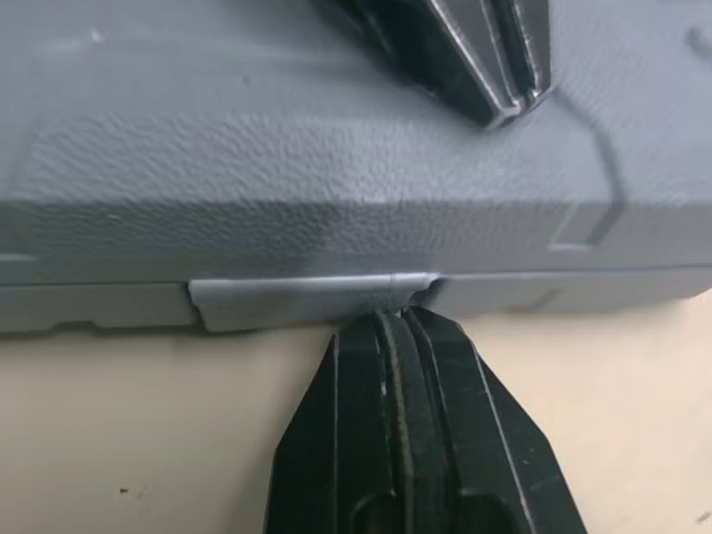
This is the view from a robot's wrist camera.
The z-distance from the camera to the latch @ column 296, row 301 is 83 mm.
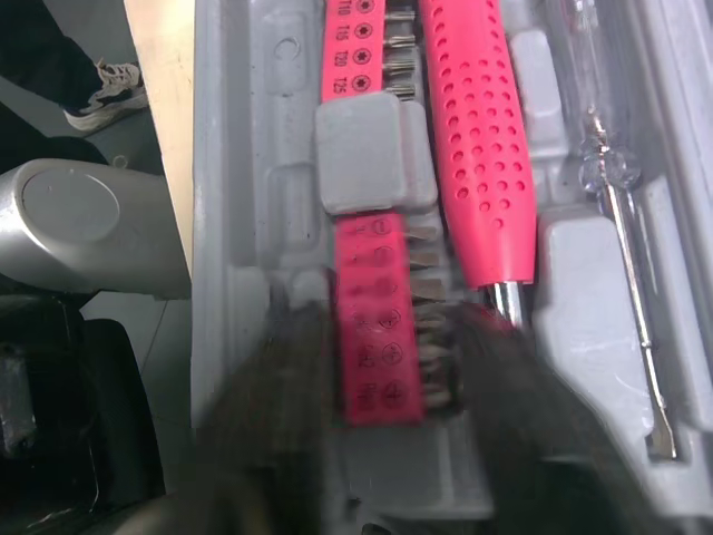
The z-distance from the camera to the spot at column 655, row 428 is 90 mm.
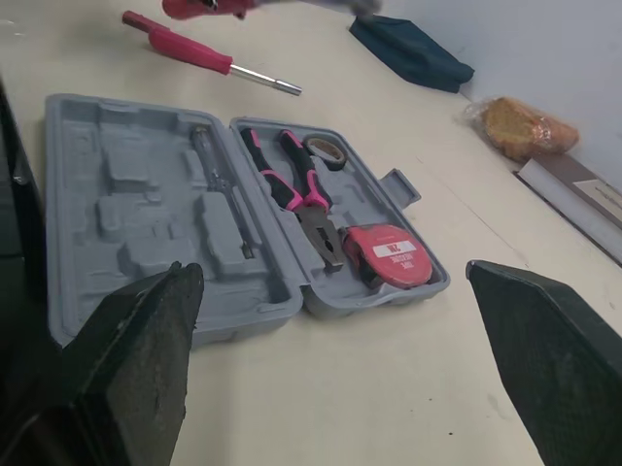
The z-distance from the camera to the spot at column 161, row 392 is 68 mm.
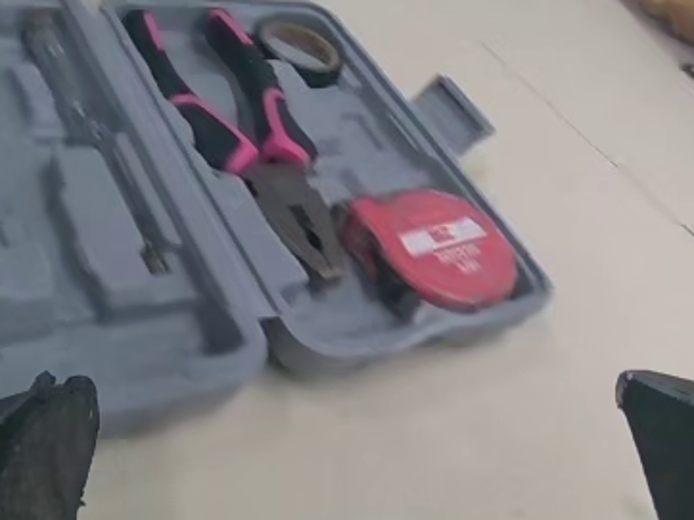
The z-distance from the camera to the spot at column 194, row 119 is 293 mm.
